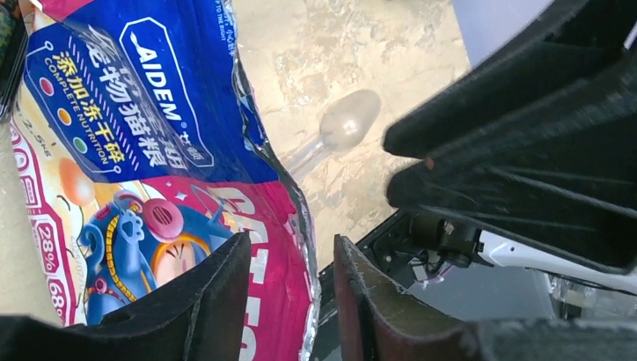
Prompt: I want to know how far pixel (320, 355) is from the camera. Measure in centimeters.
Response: 54.4 cm.

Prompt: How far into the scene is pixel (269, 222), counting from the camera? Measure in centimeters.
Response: 19.2 cm.

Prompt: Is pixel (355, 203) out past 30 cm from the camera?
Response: Yes.

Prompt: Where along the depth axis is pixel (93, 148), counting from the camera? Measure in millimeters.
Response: 239 mm.

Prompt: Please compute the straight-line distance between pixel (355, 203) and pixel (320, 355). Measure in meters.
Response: 0.225 m.

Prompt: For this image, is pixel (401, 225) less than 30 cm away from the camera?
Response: No.

